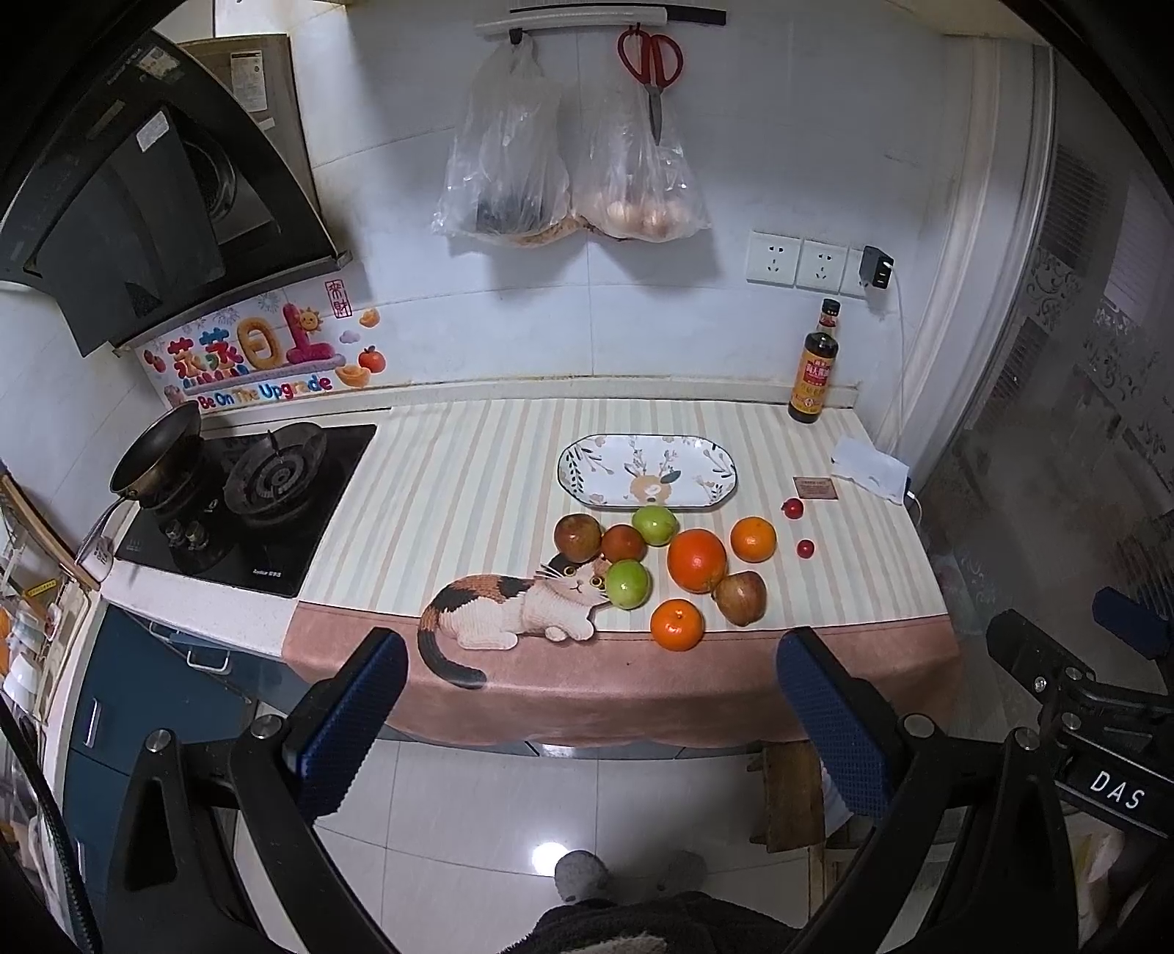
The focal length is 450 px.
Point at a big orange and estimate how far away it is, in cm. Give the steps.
Position in the image: (695, 559)
Endpoints: (674, 538), (718, 582)
Apparent size = √((718 − 674)² + (582 − 538)²) = 62 px
True size ≈ 7.8 cm
Distance = focal length × true size ÷ apparent size = 450 × 7.8 ÷ 62 = 56.6 cm
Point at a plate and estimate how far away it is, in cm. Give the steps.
Position in the image: (580, 470)
Endpoints: (557, 473), (737, 473)
Apparent size = 737 − 557 = 180 px
True size ≈ 28.1 cm
Distance = focal length × true size ÷ apparent size = 450 × 28.1 ÷ 180 = 70.2 cm
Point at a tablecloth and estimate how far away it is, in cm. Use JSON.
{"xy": [469, 498], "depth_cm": 69.1}
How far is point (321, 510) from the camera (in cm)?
68.3
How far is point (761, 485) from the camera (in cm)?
68.7
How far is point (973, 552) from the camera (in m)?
0.58
